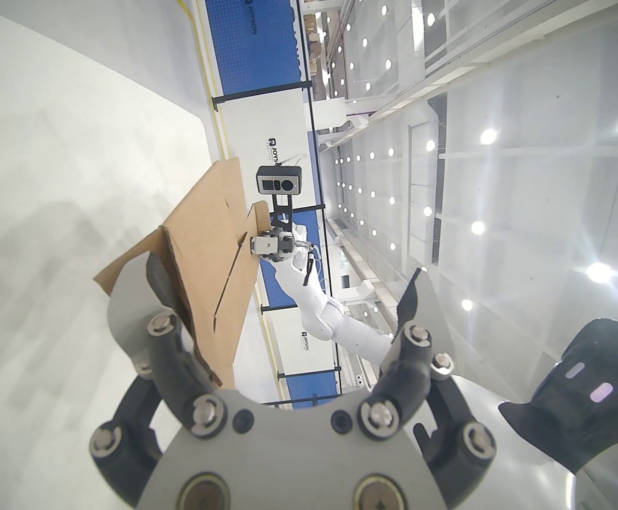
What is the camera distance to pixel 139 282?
0.083 m

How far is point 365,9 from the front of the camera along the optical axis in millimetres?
5318

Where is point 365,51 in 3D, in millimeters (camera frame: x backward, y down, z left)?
(-5744, -5419, -1842)

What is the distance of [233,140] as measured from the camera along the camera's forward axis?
281.1cm

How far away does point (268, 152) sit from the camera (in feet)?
9.310

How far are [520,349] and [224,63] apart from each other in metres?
5.900

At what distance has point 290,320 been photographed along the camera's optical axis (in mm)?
3722

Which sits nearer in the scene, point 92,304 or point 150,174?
point 92,304

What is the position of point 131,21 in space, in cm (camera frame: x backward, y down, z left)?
(-123.5, -142.9, 98.6)

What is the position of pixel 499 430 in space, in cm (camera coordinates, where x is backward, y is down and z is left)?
(-33.9, 27.5, -33.0)

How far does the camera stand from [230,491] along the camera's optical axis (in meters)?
0.044

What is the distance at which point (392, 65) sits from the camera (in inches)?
196.16

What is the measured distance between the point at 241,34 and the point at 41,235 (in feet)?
11.039

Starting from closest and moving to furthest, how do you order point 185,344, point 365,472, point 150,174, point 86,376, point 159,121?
point 365,472 < point 185,344 < point 86,376 < point 150,174 < point 159,121

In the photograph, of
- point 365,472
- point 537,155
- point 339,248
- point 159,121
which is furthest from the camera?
point 339,248

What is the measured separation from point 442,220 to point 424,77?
2806 mm

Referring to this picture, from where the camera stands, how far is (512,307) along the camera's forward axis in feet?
11.821

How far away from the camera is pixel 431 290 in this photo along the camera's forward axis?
101 mm

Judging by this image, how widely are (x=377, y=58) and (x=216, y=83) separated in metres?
4.946

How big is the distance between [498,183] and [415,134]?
2339 millimetres

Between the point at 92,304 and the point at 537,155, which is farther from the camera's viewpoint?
the point at 537,155

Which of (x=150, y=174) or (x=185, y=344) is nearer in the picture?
(x=185, y=344)

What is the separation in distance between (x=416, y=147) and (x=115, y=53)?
5.737 m
